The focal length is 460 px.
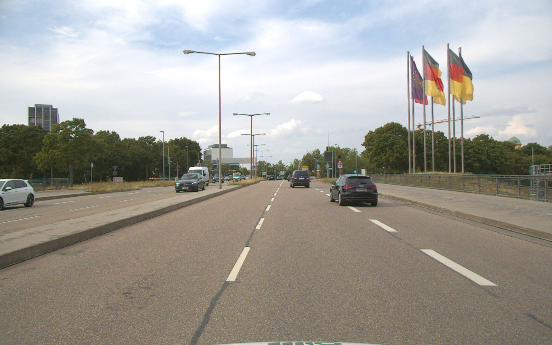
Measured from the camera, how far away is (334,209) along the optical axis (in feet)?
62.9

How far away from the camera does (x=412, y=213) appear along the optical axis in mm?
17551

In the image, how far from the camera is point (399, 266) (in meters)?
7.40

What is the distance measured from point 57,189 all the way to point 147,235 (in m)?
36.2

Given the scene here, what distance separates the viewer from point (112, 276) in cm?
653

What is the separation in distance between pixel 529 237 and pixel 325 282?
7.25 metres

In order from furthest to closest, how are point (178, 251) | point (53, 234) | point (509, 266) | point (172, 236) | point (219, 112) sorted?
1. point (219, 112)
2. point (172, 236)
3. point (53, 234)
4. point (178, 251)
5. point (509, 266)

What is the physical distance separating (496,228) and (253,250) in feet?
25.1

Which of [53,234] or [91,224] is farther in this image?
[91,224]

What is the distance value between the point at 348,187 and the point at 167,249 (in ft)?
42.4

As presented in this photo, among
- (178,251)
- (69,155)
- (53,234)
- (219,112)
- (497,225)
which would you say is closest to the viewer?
(178,251)

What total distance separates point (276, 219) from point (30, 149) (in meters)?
71.6

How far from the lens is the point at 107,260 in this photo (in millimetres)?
7656

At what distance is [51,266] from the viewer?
7.13 m

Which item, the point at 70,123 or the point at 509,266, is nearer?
the point at 509,266

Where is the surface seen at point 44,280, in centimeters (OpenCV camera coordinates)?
(-320, 143, 630)

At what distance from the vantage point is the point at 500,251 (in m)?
9.07

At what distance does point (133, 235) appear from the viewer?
10686 mm

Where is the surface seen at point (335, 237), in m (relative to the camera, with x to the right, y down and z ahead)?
(1.27, 1.50, 10.75)

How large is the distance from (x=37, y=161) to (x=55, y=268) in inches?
2868

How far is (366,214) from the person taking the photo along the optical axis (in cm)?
1692

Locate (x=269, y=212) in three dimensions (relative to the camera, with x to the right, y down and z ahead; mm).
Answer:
(-419, 1540, 17616)

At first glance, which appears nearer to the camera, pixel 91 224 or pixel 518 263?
pixel 518 263
